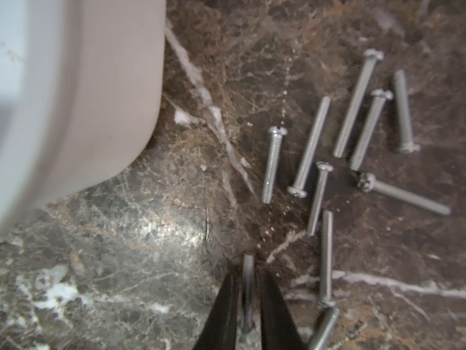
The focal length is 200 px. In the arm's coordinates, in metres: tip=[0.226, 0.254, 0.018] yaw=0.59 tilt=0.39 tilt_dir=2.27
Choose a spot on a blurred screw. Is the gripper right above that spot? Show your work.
Blurred screw: at (248, 288)
Going straight down, the gripper lands at: (247, 276)
Error right in the picture ~ 0.001 m
Error up in the picture ~ -0.006 m
Picture right, in the arm's axes = (cos(yaw), sin(yaw)) = (cos(0.59), sin(0.59)) = (0.831, 0.556)
Picture up, in the arm's axes = (-sin(yaw), cos(yaw)) = (-0.556, 0.831)
Move = error right * picture right + error up * picture up = 0.001 * (0.831, 0.556) + (-0.006) * (-0.556, 0.831) = (0.004, -0.004) m
Goal = tip + move = (0.226, 0.254) + (0.004, -0.004) = (0.230, 0.250) m
Length of the move = sqrt(0.004**2 + (-0.004)**2) = 0.006 m
Lined up (within 0.02 m)? 0.006 < 0.02, so yes
